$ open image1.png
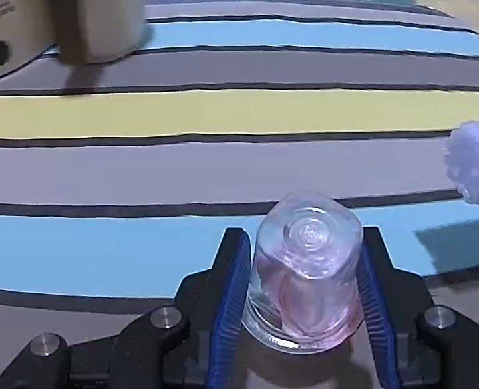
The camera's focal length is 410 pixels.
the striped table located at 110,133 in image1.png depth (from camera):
24 cm
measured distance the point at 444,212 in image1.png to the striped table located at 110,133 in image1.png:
20 cm
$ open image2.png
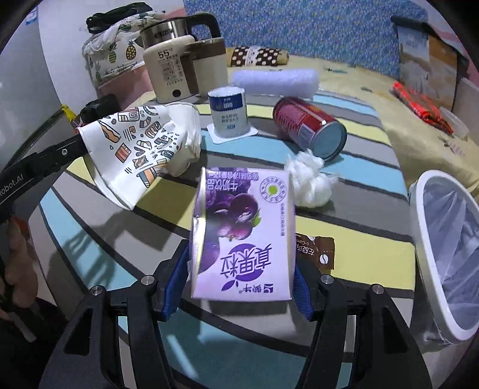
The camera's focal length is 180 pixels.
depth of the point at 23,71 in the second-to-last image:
28 cm
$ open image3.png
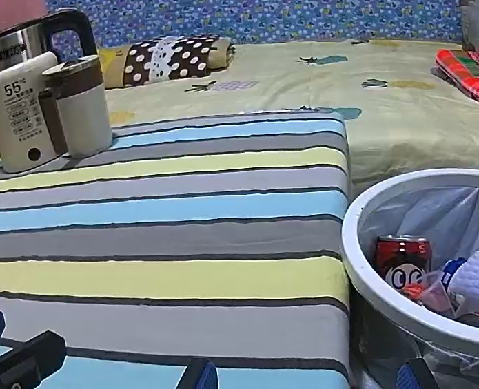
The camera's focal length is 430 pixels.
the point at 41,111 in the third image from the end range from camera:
25 cm
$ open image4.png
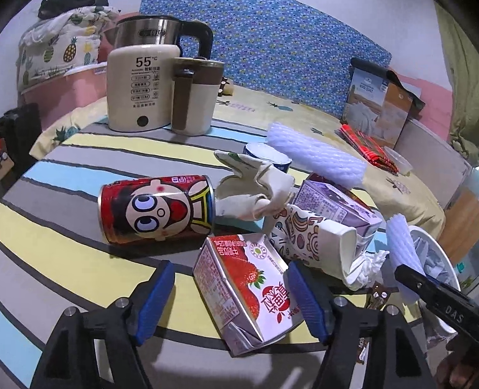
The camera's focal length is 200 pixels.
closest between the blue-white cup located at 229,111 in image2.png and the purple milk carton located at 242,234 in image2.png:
the purple milk carton
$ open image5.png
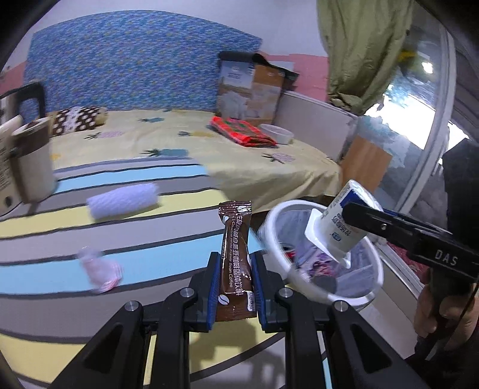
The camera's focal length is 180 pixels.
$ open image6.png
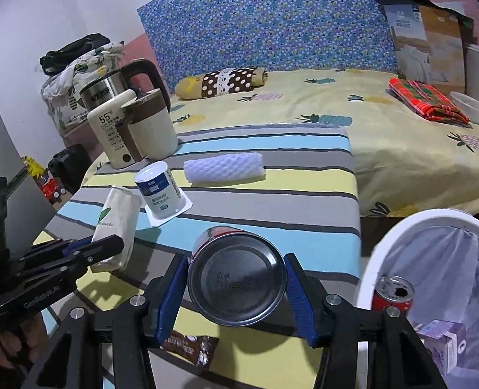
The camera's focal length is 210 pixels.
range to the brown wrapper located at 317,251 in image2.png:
11 cm
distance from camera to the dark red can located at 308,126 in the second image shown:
16 cm
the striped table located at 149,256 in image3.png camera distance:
34 cm
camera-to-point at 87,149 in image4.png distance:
23 cm
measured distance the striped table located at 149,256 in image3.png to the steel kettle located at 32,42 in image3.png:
44 cm
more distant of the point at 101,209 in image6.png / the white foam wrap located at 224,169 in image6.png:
the point at 101,209 in image6.png
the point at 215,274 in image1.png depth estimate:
10 cm
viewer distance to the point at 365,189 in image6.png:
46 cm
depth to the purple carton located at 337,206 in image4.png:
13 cm
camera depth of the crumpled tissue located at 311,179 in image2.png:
13 cm
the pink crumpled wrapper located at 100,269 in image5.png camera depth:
14 cm
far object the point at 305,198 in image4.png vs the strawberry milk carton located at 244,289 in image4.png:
the point at 305,198 in image4.png
